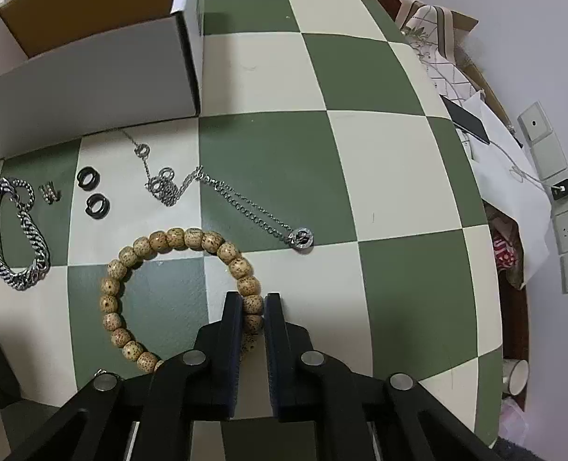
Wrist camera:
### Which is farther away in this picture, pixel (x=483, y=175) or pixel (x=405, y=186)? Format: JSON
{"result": "pixel (x=483, y=175)"}

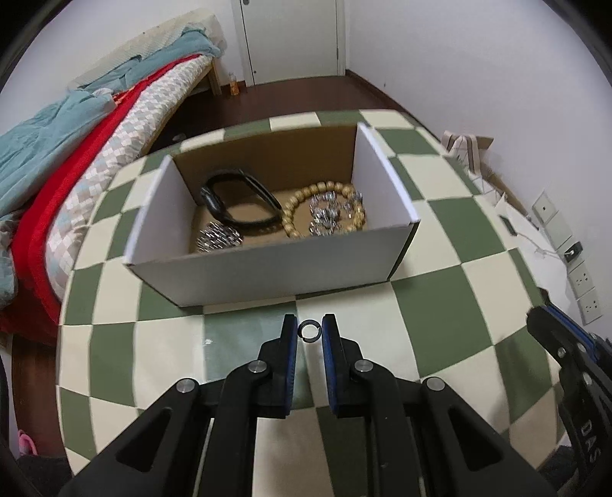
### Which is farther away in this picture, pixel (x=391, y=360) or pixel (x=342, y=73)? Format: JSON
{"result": "pixel (x=342, y=73)"}

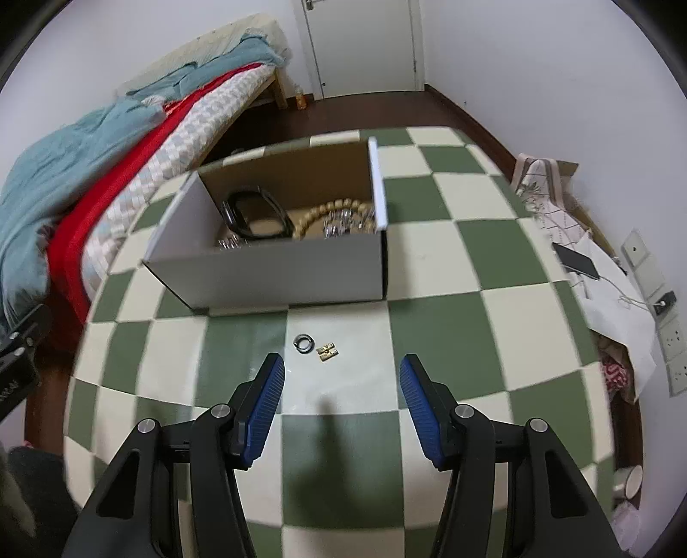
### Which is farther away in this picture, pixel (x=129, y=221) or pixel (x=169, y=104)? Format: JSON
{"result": "pixel (x=169, y=104)"}

